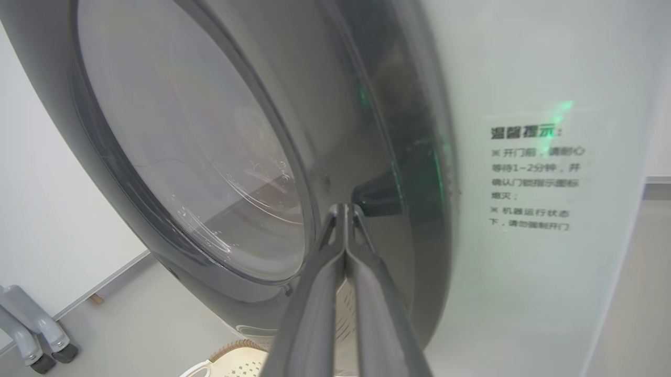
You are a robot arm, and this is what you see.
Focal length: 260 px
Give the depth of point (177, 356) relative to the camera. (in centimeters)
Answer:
It's roughly 63.8 cm from the lens.
